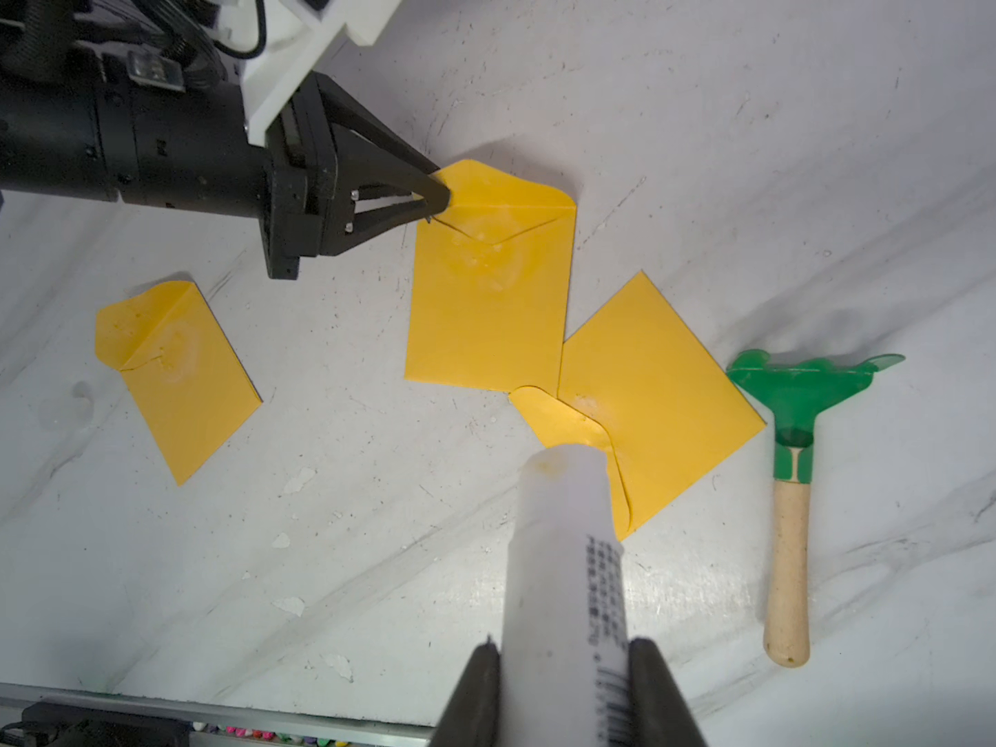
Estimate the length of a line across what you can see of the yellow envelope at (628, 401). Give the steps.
Actual span ≈ 11.0 cm
Opposite edges: (574, 335), (694, 483)
Apparent span = sqrt((694 - 574)^2 + (483 - 335)^2) = 191 px
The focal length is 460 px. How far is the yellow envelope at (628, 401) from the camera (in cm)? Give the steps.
Depth = focal length * actual span / apparent span = 460 * 11.0 / 191 = 26.5 cm
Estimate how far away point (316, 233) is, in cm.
23.1
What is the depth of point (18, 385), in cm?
43.4
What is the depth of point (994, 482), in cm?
23.4
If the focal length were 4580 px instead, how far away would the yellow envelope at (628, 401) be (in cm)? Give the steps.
Depth = focal length * actual span / apparent span = 4580 * 11.0 / 191 = 263.8 cm
